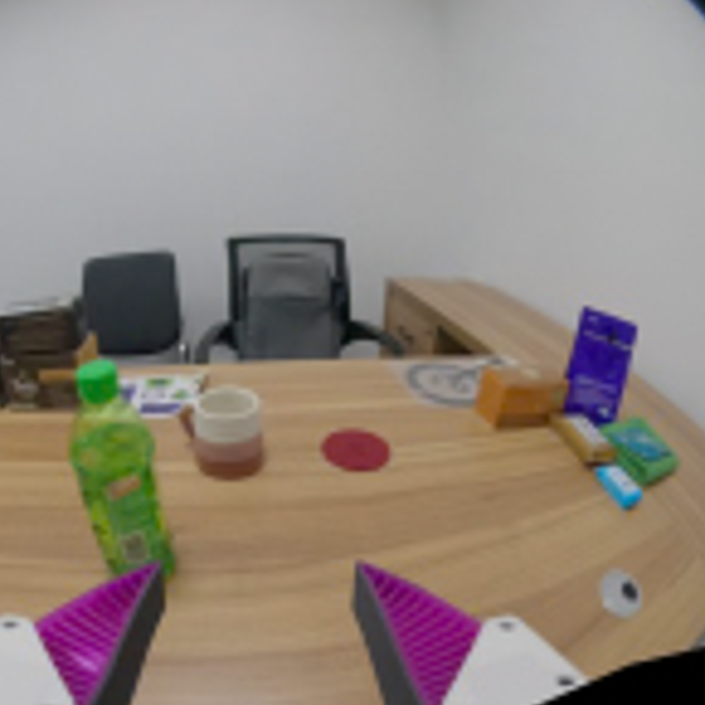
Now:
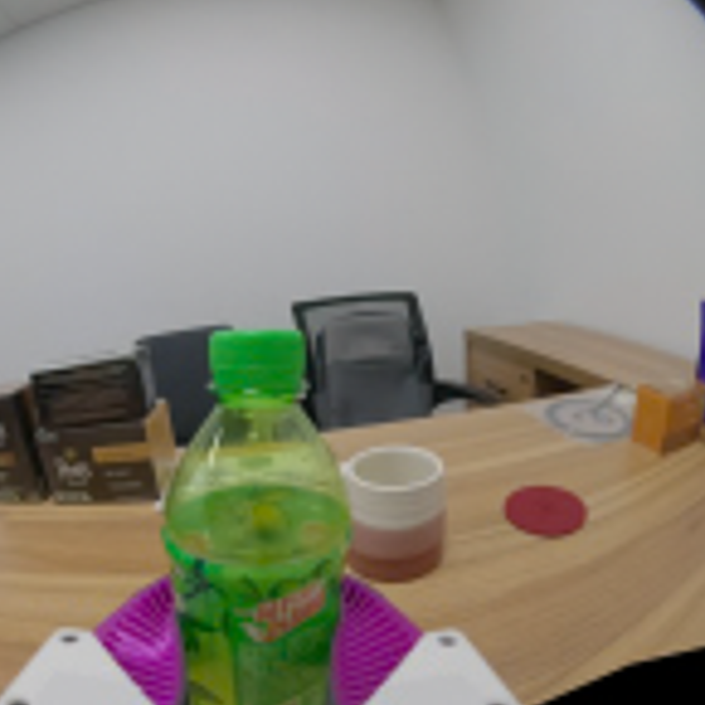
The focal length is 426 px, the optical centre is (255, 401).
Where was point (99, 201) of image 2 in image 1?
[64, 129]
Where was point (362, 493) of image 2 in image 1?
[199, 418]
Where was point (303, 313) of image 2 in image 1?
[237, 247]
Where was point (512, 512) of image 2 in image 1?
[328, 446]
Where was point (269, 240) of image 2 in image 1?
[218, 174]
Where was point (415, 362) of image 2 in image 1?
[332, 302]
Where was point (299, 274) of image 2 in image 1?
[242, 208]
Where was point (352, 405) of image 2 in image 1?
[267, 335]
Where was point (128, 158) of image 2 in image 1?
[95, 90]
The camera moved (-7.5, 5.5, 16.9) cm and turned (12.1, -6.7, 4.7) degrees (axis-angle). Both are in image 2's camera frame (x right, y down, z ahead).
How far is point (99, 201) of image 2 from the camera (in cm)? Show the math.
In image 1: (64, 129)
Lens distortion: too large to triangulate
Depth by eye ~ 155.7 cm
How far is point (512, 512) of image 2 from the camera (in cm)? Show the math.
In image 1: (328, 446)
Lens distortion: too large to triangulate
Depth by eye ~ 33.0 cm
